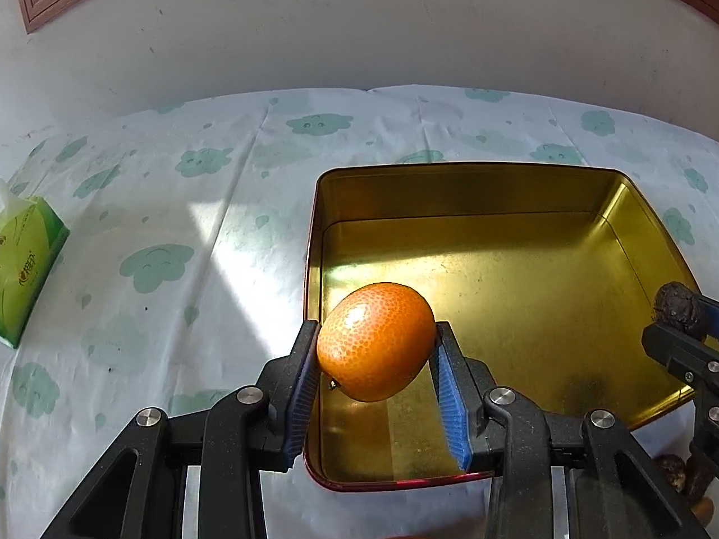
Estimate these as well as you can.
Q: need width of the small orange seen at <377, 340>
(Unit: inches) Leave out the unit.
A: 1.5
